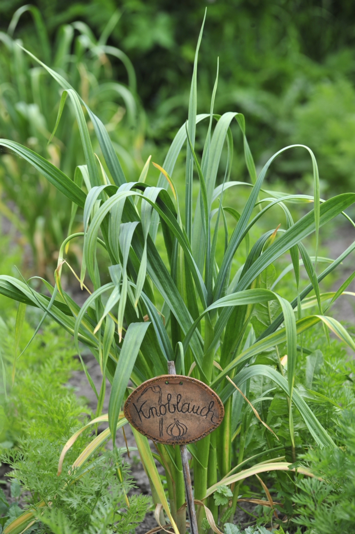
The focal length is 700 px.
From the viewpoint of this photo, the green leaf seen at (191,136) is 37.1 inches away.
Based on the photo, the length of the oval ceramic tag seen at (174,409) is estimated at 5.0 inches.
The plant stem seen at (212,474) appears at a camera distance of 39.1 inches.
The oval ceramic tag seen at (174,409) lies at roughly 35.0 inches from the camera.
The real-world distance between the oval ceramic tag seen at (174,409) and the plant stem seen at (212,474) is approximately 6.4 inches.
